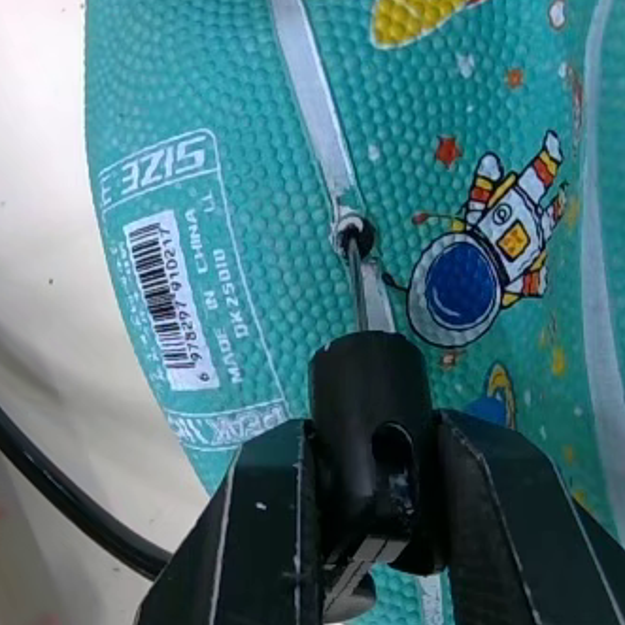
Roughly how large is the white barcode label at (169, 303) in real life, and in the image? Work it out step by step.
Real size ≈ 3.2 cm
Opposite edges: (147, 217), (192, 389)
Apparent size = √((192 − 147)² + (389 − 217)²) = 178 px
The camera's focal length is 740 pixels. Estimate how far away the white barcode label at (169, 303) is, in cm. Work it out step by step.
Depth = focal length × real size / apparent size = 740 × 3.2 / 178 = 13.3 cm
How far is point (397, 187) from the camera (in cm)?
11.9
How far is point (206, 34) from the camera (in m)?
0.12
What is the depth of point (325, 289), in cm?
12.2
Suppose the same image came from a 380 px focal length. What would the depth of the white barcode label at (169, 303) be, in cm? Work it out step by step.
Depth = focal length × real size / apparent size = 380 × 3.2 / 178 = 6.8 cm
